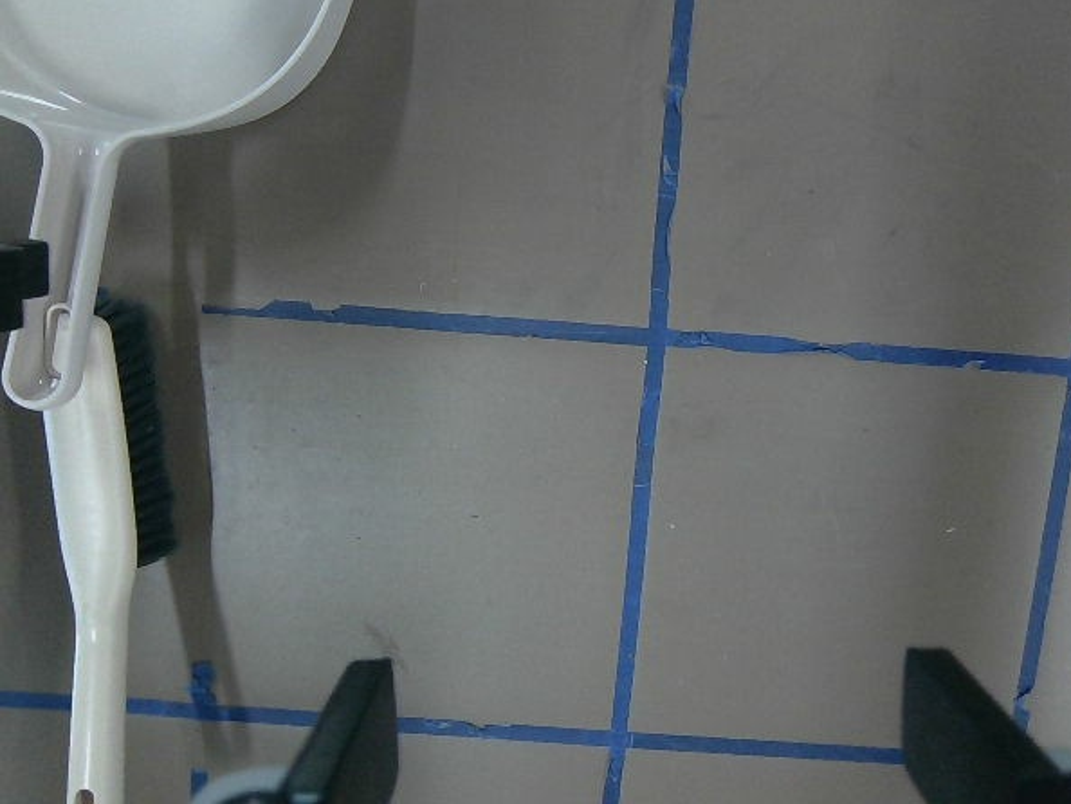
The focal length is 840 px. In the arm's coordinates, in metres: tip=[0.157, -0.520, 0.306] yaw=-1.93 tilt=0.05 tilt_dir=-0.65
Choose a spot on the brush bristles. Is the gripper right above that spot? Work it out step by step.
Brush bristles: pixel (143, 428)
Where the gripper would land: (596, 438)
Error right in the picture ≈ -0.245 m
Error up in the picture ≈ 0.013 m
Picture right, in the arm's axes = (cos(yaw), sin(yaw)) = (cos(-1.93), sin(-1.93)) = (-0.352, -0.936)
Picture up, in the arm's axes = (-sin(yaw), cos(yaw)) = (0.936, -0.352)
Move = error right × picture right + error up × picture up = -0.245 × (-0.352, -0.936) + 0.013 × (0.936, -0.352) = (0.098, 0.225) m
Target = tip + move = (0.157, -0.520) + (0.098, 0.225) = (0.255, -0.295) m
Length of the move = √(0.098² + 0.225²) = 0.245 m
Lined up (within 0.02 m)? 0.245 ≥ 0.02, so no
